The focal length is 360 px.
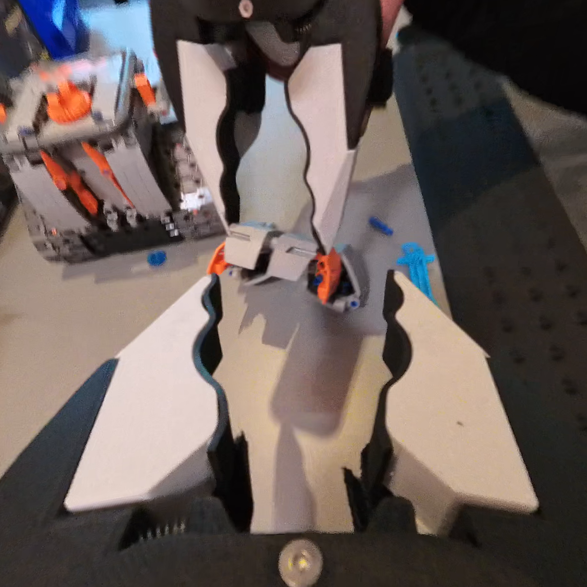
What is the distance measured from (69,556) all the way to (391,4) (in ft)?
0.689

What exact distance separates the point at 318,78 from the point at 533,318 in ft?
0.639

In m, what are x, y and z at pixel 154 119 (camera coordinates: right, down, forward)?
(-0.101, -0.126, 0.276)

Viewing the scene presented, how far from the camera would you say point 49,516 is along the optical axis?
0.058 meters

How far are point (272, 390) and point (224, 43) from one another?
0.653ft

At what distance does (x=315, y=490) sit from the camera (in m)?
0.215

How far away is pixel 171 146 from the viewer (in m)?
0.286

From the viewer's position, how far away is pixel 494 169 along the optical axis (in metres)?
0.300

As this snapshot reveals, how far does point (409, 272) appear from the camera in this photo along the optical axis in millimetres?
275

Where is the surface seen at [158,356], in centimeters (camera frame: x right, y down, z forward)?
(-3.3, 1.6, 9.1)

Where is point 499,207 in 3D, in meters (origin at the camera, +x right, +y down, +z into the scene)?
(0.160, -0.066, 0.279)

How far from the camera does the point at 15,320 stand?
1.022ft

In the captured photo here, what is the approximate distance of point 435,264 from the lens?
0.286m

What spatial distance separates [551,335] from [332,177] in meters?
0.172

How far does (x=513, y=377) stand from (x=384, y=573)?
0.183 ft

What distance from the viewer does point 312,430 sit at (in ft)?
0.763

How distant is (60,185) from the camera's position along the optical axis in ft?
0.844
